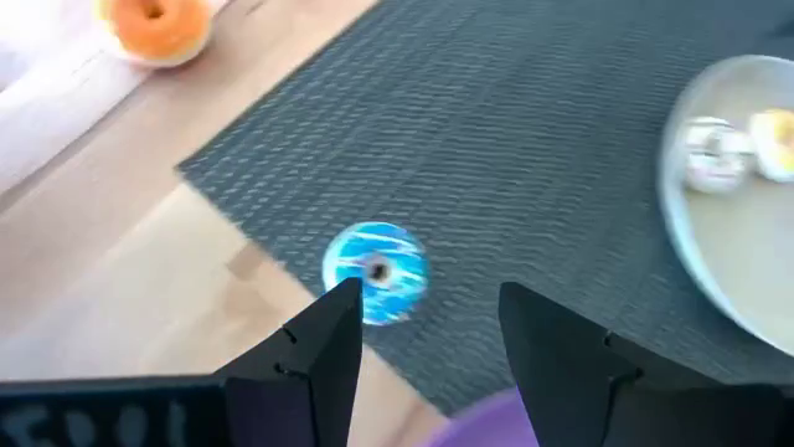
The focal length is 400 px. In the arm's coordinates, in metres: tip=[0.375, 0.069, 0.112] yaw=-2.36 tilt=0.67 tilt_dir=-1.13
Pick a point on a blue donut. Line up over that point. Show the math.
Blue donut: at (375, 272)
Going straight down, the gripper lands at: (374, 316)
Offset right in the image ≈ 0.000 m
Offset up in the image ≈ 0.021 m
Image right, in the arm's axes = (cos(yaw), sin(yaw)) = (cos(-2.36), sin(-2.36)) = (-0.710, -0.704)
Image up, in the arm's axes = (-sin(yaw), cos(yaw)) = (0.704, -0.710)
Move = offset right × image right + offset up × image up = 0.000 × (-0.710, -0.704) + 0.021 × (0.704, -0.710) = (0.015, -0.015) m
Target = tip + move = (0.375, 0.069) + (0.015, -0.015) = (0.390, 0.054) m
Length of the move = √(0.015² + (-0.015)²) = 0.021 m
Lined up before moving (within 0.02 m)? 0.021 ≥ 0.02, so no
